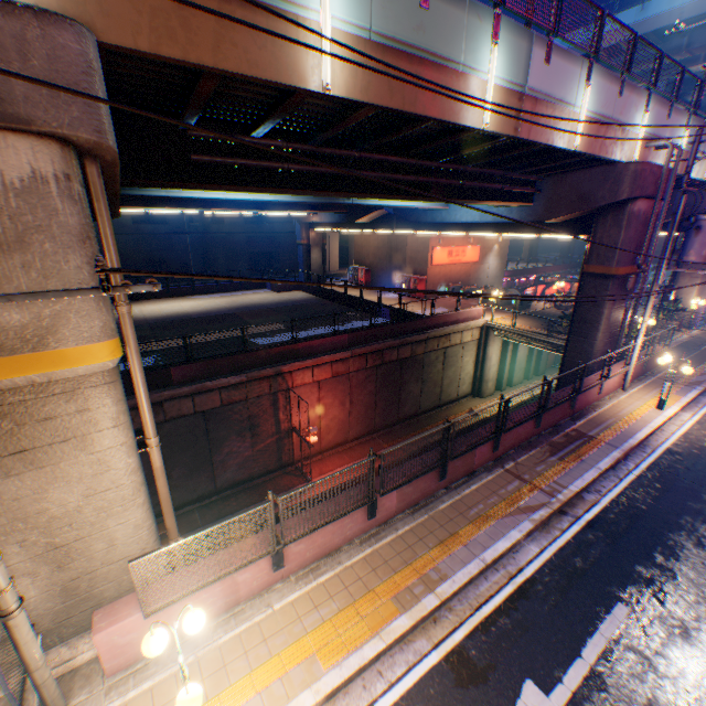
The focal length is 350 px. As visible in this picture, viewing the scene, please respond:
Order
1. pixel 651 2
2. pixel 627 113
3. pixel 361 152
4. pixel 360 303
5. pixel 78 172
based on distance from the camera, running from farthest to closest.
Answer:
pixel 651 2, pixel 360 303, pixel 627 113, pixel 361 152, pixel 78 172

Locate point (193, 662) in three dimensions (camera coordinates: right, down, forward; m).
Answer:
(-2.65, 5.15, 5.88)

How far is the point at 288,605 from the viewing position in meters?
6.77

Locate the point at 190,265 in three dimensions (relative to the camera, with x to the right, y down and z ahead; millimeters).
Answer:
(-20195, -10885, 43812)

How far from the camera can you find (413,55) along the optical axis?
7.95 m

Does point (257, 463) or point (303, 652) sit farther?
point (257, 463)

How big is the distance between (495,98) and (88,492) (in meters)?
13.2

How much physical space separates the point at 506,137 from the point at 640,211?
357 inches

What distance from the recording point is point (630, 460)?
1128 cm

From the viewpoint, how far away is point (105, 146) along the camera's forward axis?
5.00 meters

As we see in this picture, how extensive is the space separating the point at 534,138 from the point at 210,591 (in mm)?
14552

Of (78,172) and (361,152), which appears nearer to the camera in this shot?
(78,172)

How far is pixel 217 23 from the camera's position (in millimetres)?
5812

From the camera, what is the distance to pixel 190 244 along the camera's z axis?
43281mm

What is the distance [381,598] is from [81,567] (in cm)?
555

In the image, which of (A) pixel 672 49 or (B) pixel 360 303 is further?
(A) pixel 672 49

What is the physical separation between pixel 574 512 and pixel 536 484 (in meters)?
1.04

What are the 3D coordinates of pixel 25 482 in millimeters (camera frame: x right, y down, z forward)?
(-5129, 2032, 5535)

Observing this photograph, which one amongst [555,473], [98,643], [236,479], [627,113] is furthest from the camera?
[236,479]

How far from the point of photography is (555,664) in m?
6.04

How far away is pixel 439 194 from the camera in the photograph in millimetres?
14055

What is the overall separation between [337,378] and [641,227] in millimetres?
16074

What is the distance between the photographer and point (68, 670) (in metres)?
5.72
